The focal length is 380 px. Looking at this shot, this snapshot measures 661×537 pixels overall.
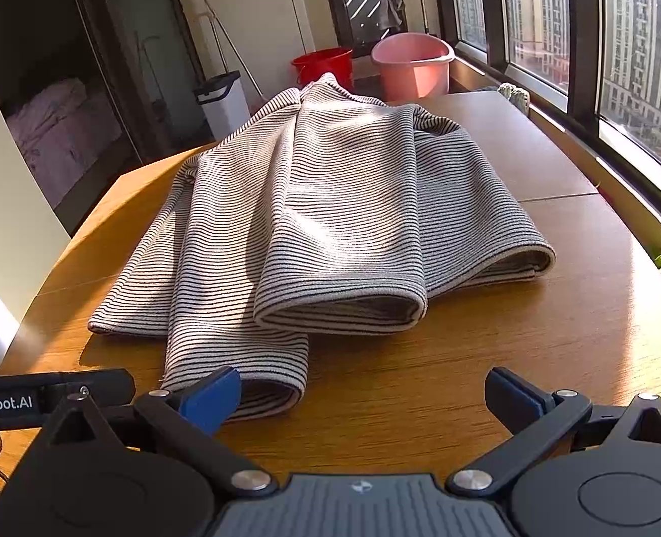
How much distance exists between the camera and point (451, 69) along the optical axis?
1876 millimetres

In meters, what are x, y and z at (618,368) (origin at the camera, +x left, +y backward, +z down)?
(-0.146, -0.146, 0.050)

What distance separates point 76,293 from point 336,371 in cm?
30.5

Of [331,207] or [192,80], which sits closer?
[331,207]

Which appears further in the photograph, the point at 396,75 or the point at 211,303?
the point at 396,75

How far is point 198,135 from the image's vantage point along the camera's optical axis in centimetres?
206.3

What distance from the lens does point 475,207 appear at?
22.4cm

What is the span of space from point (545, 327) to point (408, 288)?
0.268 ft

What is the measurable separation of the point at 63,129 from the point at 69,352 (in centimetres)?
188.6

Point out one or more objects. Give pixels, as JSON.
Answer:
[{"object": "sleeve cuff", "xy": [256, 383]}]

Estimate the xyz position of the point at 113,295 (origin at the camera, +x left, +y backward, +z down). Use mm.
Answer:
(186, -282, 21)

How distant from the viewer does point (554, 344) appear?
0.169 meters

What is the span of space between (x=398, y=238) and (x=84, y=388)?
0.595ft

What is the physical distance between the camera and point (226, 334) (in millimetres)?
193

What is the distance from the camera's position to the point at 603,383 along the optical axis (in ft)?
0.472

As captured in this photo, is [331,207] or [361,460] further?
[331,207]

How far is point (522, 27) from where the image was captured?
116.5 cm

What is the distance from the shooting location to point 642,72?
0.623 m
